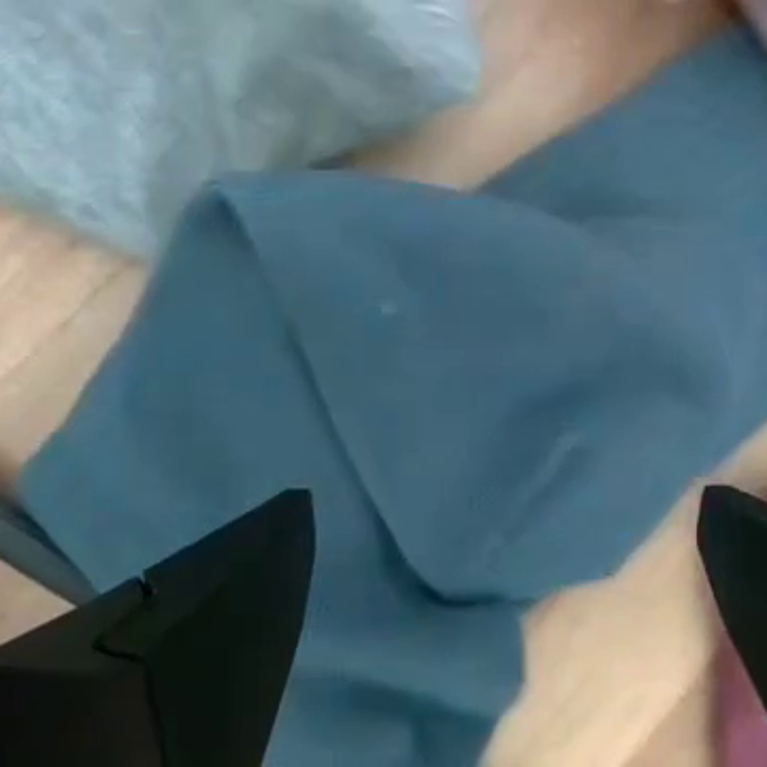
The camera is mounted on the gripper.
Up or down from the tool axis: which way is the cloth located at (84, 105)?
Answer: up
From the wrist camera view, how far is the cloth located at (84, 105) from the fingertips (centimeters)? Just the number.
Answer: 9.1
